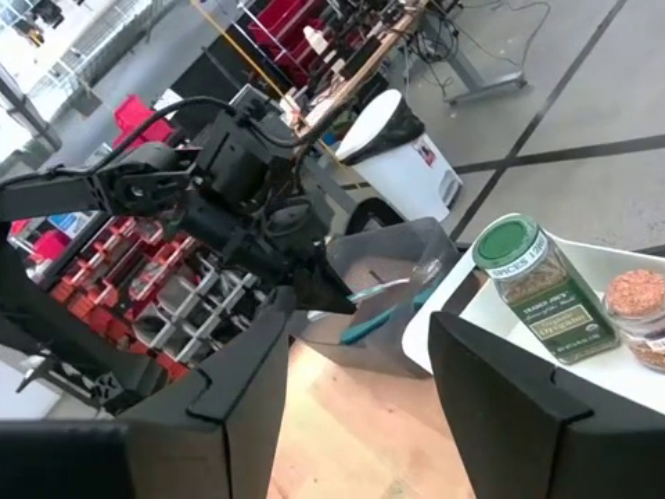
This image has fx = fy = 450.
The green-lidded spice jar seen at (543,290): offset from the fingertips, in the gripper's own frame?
right by 0.131 m; down by 0.063 m; forward by 0.155 m
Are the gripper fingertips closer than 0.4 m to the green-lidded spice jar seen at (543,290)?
yes
